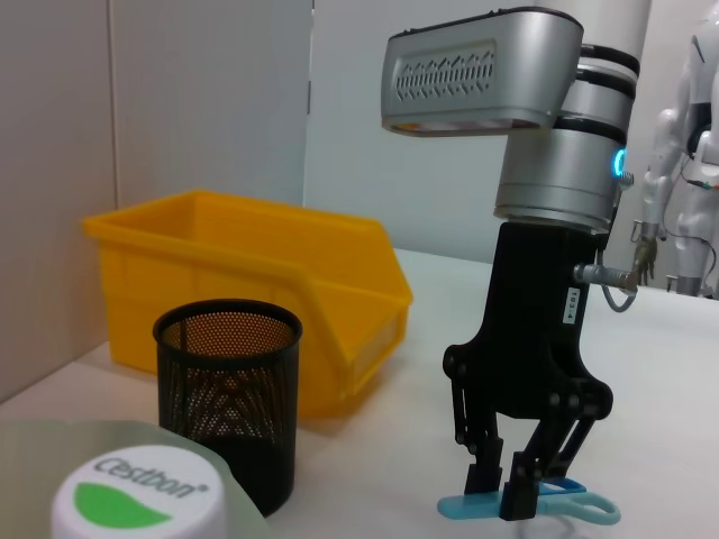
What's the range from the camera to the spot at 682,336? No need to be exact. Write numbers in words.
Sixty-nine centimetres.
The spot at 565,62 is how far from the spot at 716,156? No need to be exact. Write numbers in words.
One hundred seventy-one centimetres.
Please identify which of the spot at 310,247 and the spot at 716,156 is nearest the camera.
The spot at 310,247.
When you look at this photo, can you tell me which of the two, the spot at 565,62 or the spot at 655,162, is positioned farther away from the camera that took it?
The spot at 655,162.
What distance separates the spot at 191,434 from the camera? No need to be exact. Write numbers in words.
Thirty-seven centimetres.
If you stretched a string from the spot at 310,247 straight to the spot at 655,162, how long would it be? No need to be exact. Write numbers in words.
Two hundred centimetres.
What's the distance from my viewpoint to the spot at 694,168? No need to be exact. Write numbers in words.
One hundred seventy-eight centimetres.
